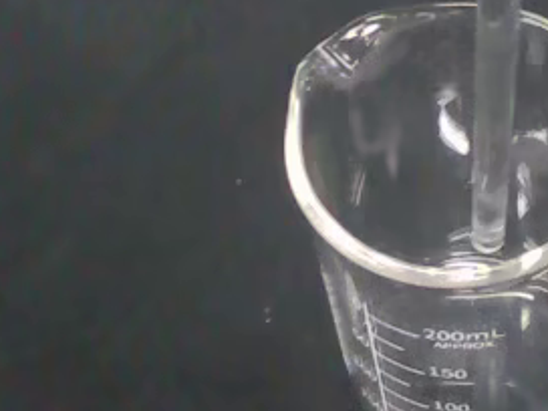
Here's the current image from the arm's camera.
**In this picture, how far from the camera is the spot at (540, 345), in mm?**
256

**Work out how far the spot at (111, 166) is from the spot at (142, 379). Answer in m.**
0.073

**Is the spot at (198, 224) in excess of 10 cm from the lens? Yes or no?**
Yes.

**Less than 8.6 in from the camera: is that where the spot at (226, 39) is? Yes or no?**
No.

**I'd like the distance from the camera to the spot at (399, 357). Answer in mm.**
262

